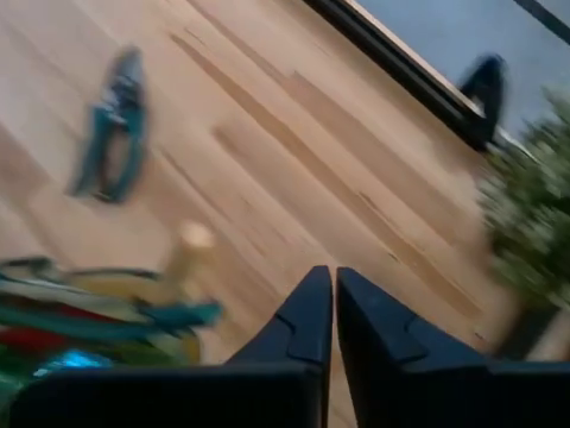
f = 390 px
how far away is the spot at pixel [562, 337] from the camera in this shot
I need it in centimetres. Digits only. 32.5
Where along the depth axis is the spot at pixel [97, 228], counting from the camera? I need it in centimetres. Digits only. 35.1
Which has more distance from the camera: the spot at pixel [160, 20] or the spot at pixel [65, 207]? spot at pixel [160, 20]
Distance of the spot at pixel [160, 20] relative to the spot at pixel [65, 207]? I need it in centimetres. Digits only. 21.6
Estimate depth: the spot at pixel [387, 212]. I need it in centimetres. Digits only. 36.3
